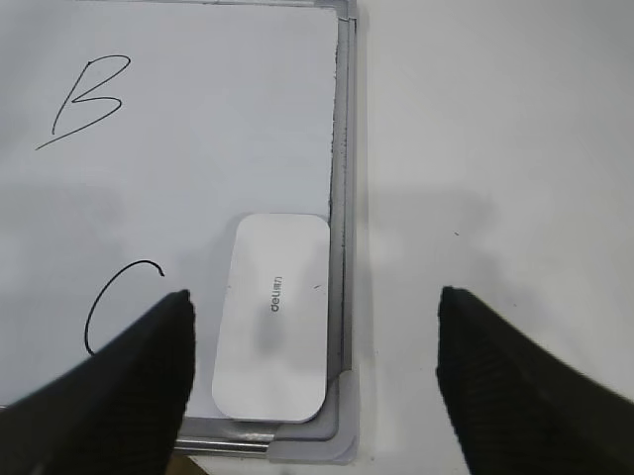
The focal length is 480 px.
How long do you think the eraser is? [meters]
Answer: Roughly 0.132 meters.
How broad is the eraser? [meters]
Answer: Roughly 0.062 meters.
What is the depth value of the eraser? [meters]
Answer: Roughly 0.284 meters.
